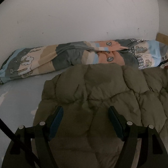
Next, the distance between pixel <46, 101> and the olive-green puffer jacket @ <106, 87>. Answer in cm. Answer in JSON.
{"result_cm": 16.2}
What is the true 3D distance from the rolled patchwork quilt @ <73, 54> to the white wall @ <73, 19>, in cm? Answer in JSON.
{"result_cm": 54.9}
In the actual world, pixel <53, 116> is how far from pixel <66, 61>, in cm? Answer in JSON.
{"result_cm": 42.3}
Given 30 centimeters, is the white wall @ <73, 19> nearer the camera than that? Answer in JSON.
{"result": false}
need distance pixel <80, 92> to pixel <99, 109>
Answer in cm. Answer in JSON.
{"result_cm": 6.1}
